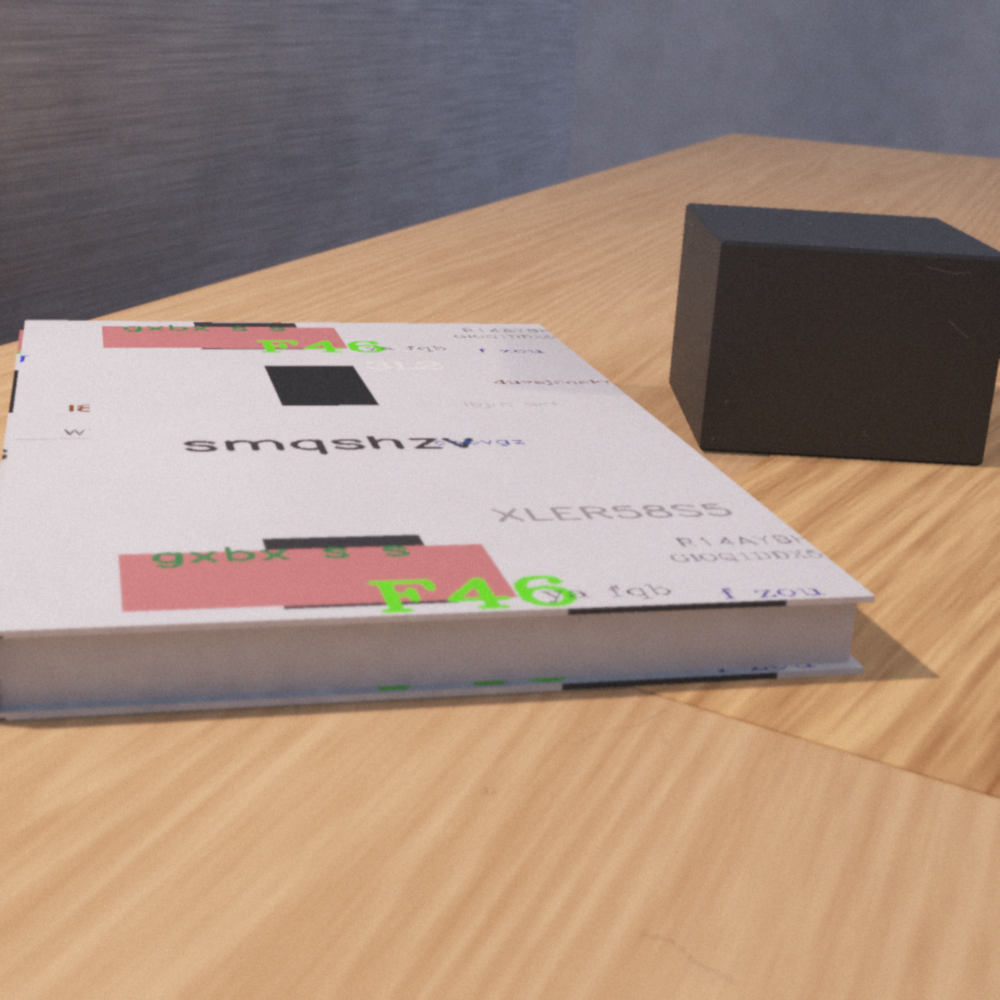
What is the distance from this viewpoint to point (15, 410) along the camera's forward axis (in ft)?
0.943

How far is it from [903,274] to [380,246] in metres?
0.268

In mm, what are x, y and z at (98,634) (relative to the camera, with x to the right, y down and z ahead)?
(-51, 17, 200)

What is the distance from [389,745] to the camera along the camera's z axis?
0.199m

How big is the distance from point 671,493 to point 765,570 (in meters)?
0.036

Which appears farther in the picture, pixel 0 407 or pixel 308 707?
pixel 0 407

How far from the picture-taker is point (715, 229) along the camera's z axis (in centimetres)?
33.3

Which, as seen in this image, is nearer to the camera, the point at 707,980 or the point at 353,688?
the point at 707,980

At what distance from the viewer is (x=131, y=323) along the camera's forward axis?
0.360m

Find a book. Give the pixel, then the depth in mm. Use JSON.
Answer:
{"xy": [372, 526], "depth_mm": 240}

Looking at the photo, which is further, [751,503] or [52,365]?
[52,365]

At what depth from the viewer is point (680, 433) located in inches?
13.67

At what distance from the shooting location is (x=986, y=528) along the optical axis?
296 mm

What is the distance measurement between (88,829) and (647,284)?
370mm

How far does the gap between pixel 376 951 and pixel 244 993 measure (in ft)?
0.047

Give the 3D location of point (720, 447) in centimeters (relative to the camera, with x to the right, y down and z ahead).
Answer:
(4.6, -1.1, 33.3)

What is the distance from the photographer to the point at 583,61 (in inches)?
115.68

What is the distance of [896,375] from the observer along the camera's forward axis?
1.078ft
